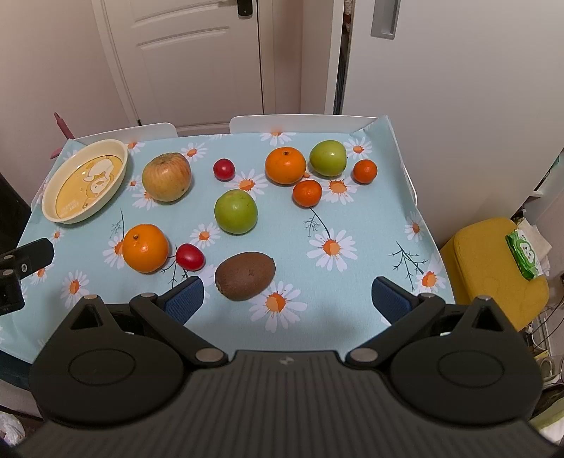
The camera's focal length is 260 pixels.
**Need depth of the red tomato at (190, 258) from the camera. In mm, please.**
292 mm

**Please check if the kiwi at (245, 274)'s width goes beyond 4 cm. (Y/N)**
Y

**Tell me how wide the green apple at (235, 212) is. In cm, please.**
5.3 cm

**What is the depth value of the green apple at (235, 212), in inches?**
12.2 in

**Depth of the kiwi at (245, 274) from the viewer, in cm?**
26.5 cm

